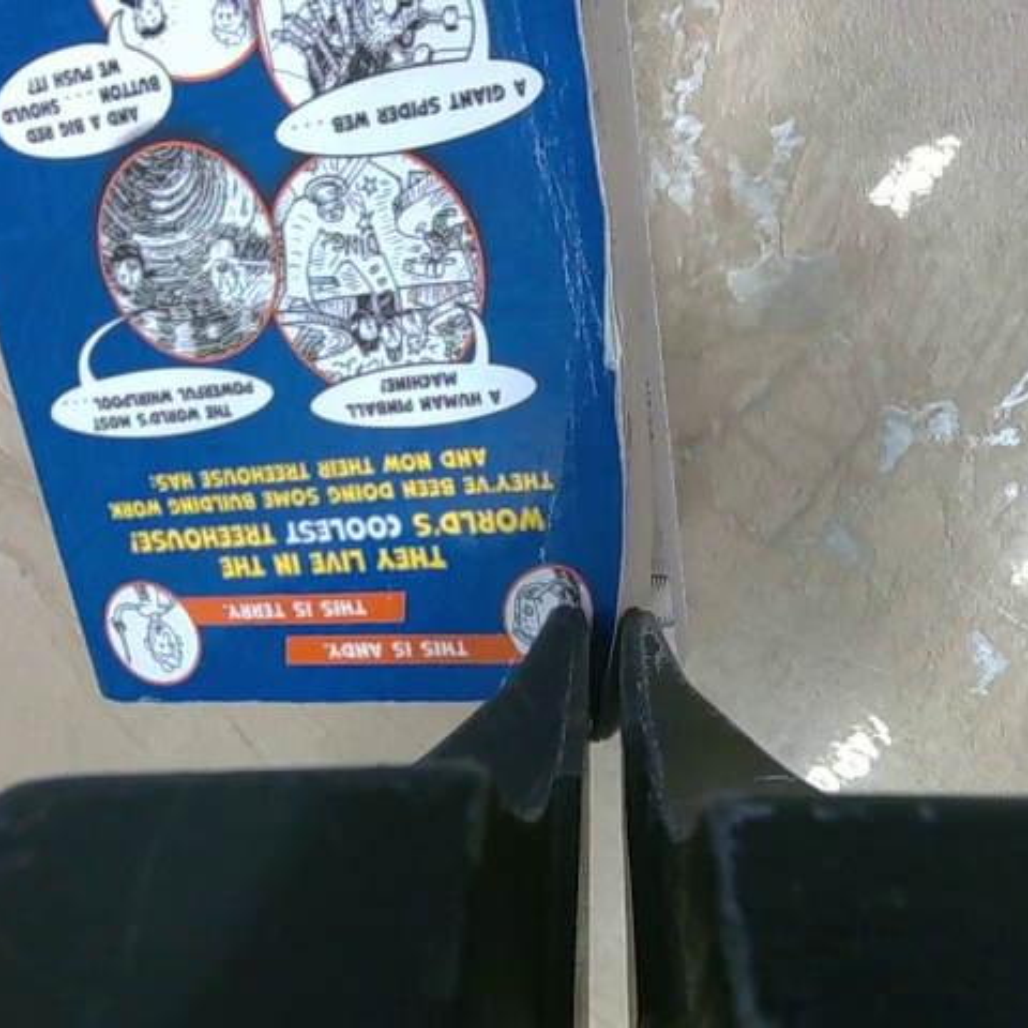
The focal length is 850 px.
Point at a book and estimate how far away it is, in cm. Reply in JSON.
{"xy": [311, 255], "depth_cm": 14.5}
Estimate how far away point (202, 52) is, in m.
0.140
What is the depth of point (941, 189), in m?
0.144
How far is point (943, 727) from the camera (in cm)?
17.0
